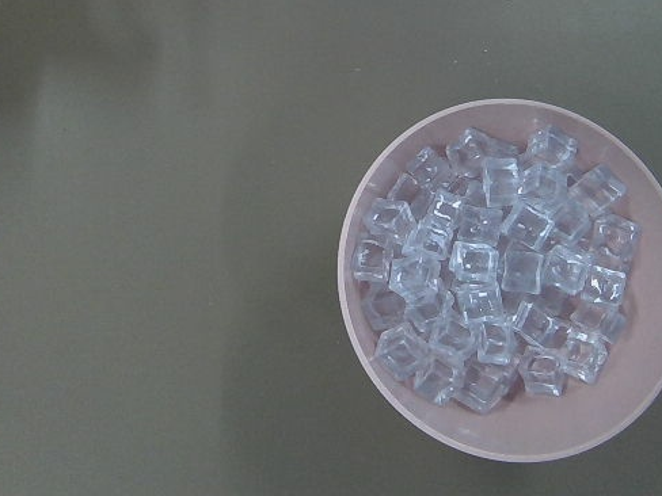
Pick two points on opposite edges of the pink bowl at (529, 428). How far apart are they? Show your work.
True size ≈ 19.9 cm
Edge pixels: (514, 99), (514, 461)
Size in the image = 461 - 99 = 362 px
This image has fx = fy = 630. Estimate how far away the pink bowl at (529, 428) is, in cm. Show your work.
Depth = focal length · true size / size in the image = 630 · 19.9 / 362 = 34.6 cm
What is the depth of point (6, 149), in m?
0.441
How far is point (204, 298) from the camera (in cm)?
42.7
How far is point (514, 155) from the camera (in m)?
0.399
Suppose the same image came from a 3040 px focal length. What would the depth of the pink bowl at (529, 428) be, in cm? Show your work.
Depth = focal length · true size / size in the image = 3040 · 19.9 / 362 = 167.1 cm
